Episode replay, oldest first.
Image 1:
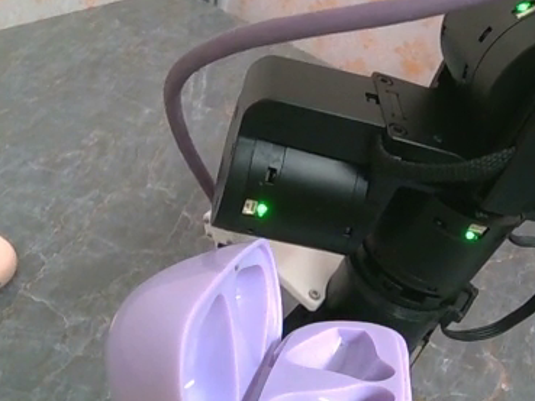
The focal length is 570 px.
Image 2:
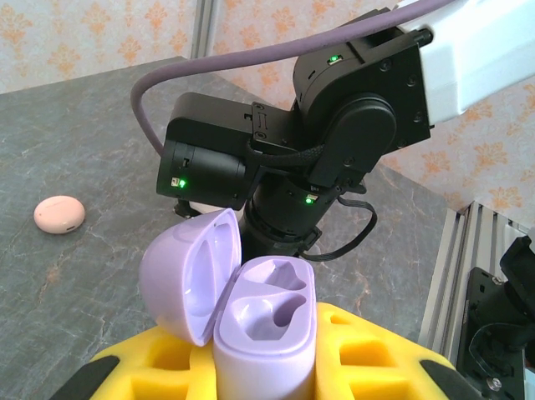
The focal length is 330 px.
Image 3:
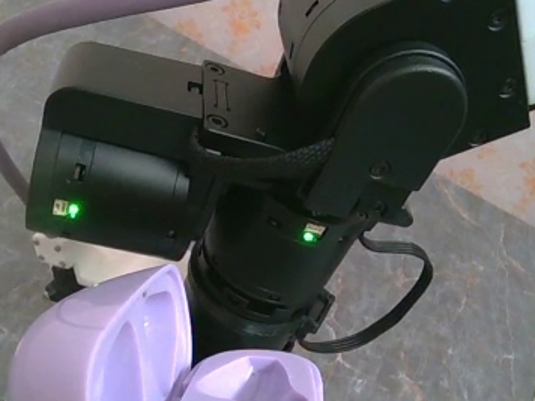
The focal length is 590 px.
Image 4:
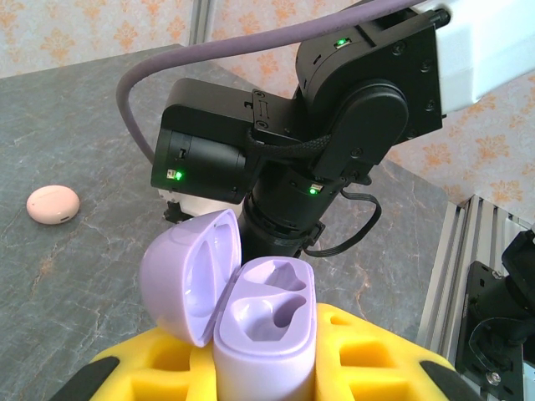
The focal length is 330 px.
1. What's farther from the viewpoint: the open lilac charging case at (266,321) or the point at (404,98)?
the point at (404,98)
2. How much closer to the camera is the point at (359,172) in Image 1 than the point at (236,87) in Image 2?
0.55 m
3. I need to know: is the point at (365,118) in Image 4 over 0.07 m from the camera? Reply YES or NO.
YES
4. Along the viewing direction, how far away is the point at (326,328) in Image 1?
0.09 m
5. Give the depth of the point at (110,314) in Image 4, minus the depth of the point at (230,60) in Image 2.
0.15 m
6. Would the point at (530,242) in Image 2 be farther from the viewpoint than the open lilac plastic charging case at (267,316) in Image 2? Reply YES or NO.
YES
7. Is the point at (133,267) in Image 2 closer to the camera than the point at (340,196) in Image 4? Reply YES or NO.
YES
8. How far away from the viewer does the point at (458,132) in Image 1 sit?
0.21 m
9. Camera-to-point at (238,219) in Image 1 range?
0.22 m
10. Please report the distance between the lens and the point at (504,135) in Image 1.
0.18 m
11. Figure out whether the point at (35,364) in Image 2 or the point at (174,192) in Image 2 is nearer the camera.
the point at (174,192) in Image 2
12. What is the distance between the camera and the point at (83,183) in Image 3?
0.19 m
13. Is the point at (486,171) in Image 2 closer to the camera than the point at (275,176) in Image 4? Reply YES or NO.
NO
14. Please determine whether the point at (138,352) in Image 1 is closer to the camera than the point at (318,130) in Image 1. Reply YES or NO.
YES
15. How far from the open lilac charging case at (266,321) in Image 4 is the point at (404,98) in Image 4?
0.14 m
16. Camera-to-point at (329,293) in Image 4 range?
0.39 m
